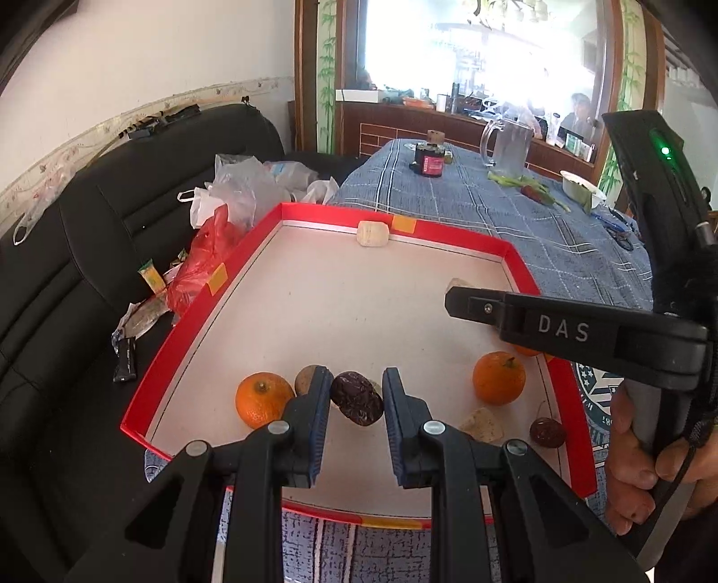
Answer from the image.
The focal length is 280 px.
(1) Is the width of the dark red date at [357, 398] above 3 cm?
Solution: No.
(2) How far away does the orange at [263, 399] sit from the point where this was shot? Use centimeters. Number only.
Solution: 11.6
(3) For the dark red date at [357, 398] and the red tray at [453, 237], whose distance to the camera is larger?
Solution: red tray
